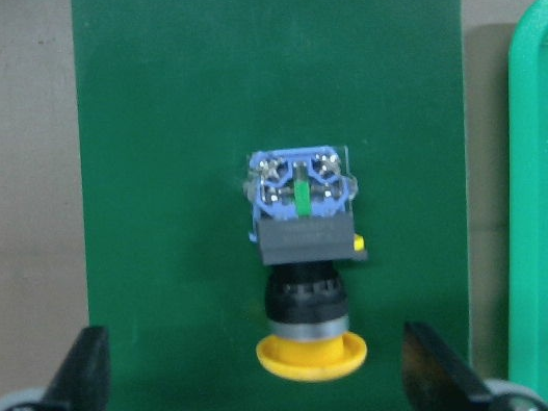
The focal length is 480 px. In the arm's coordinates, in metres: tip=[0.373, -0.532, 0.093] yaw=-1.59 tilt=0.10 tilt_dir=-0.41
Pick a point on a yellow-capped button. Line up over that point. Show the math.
Yellow-capped button: at (302, 255)
Where the gripper would land: (247, 316)
Error right in the image: about 0.017 m
Error up in the image: about 0.026 m
Image right, in the arm's axes = (cos(yaw), sin(yaw)) = (cos(-1.59), sin(-1.59)) = (-0.019, -1.000)
Image up, in the arm's axes = (-sin(yaw), cos(yaw)) = (1.000, -0.019)
Move = error right * image right + error up * image up = 0.017 * (-0.019, -1.000) + 0.026 * (1.000, -0.019) = (0.026, -0.017) m
Target = tip + move = (0.373, -0.532) + (0.026, -0.017) = (0.399, -0.549) m
Length of the move = sqrt(0.026^2 + (-0.017)^2) = 0.031 m
Lined up before moving (within 0.02 m)? 0.031 >= 0.02, so no
